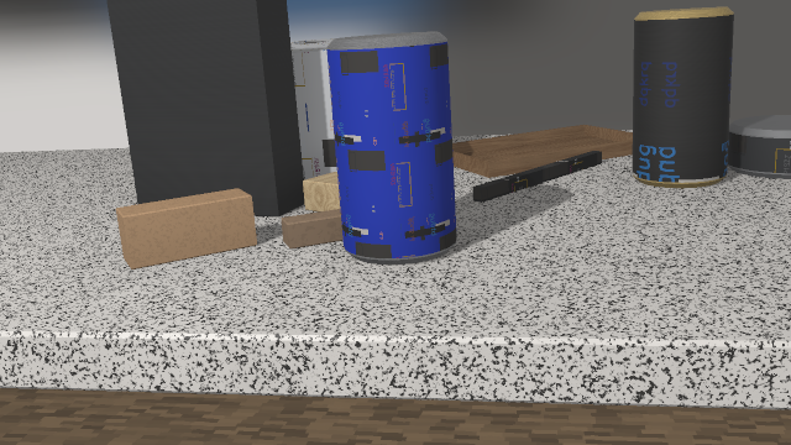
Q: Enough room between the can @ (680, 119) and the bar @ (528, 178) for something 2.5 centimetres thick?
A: Yes.
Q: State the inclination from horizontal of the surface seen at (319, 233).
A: About 90 degrees.
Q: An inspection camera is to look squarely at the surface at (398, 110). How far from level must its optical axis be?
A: About 0 degrees.
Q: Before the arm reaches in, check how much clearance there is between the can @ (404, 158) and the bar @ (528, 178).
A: About 8.3 centimetres.
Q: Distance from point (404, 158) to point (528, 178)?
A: About 20.0 centimetres.
